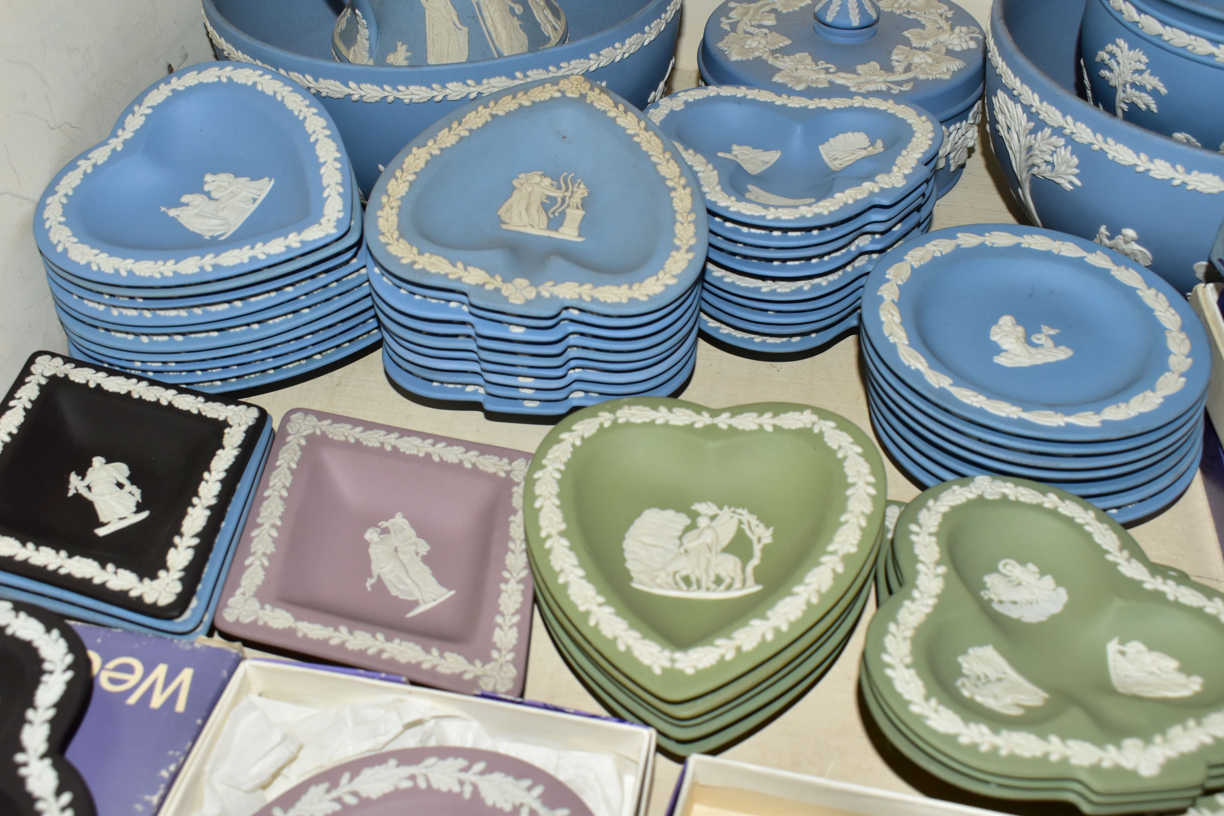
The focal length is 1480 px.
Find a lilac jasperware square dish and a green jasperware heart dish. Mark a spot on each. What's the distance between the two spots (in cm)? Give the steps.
Lilac jasperware square dish: at (387, 553), depth ≈ 47.4 cm
Green jasperware heart dish: at (700, 532), depth ≈ 45.5 cm
Difference across the image ≈ 10.0 cm
Depth difference = 47.4 − 45.5 = 1.9 cm
Distance = √(difference across the image² + depth difference²) = √(10.0² + 1.9²) = 10.2 cm
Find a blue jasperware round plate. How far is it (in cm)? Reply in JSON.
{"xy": [1034, 332], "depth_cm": 49.8}
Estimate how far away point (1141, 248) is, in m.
0.508
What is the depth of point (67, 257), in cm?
48.5
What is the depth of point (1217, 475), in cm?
49.0
